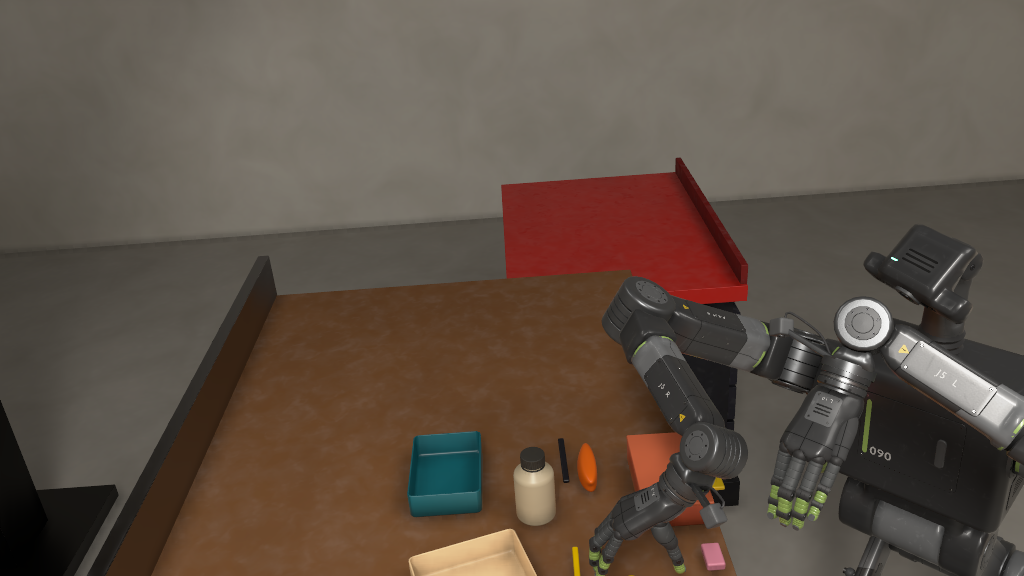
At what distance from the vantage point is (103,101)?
4.818 m

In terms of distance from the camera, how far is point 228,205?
5114 millimetres

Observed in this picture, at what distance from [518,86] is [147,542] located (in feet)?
12.353

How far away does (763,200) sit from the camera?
5.164 meters

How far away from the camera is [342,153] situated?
4.994m

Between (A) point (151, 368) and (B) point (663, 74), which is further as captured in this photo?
(B) point (663, 74)

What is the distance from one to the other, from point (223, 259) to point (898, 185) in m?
3.925

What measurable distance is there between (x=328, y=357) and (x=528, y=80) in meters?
3.092

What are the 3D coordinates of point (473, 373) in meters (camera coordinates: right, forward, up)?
(-0.087, 1.981, -0.192)

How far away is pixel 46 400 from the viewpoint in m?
3.725

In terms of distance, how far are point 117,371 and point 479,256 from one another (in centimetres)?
185.8

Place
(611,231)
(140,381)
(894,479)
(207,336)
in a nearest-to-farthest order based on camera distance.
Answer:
1. (894,479)
2. (611,231)
3. (140,381)
4. (207,336)

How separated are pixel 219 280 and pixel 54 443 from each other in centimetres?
141.3

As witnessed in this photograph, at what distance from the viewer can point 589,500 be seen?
157.9cm

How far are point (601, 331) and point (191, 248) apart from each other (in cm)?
364.0

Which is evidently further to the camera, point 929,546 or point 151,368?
point 151,368

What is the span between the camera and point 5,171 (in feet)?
16.337

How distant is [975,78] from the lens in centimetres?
491.2

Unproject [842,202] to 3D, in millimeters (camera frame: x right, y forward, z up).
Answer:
(1900, 5060, 492)

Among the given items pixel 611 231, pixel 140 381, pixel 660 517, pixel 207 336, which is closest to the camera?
pixel 660 517

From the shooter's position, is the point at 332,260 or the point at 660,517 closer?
the point at 660,517

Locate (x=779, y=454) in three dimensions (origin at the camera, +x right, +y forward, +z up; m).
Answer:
(0.329, 1.083, -0.205)

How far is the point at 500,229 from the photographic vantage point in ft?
16.526
